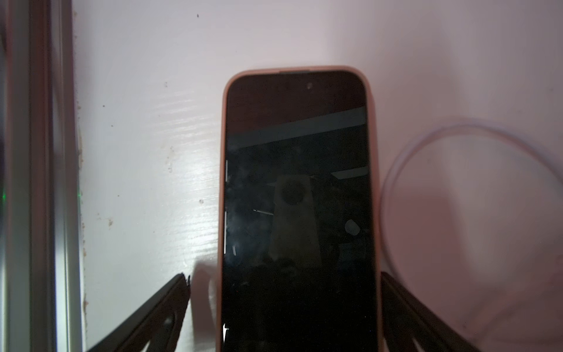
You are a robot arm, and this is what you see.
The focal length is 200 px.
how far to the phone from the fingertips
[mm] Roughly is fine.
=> Roughly 40 millimeters
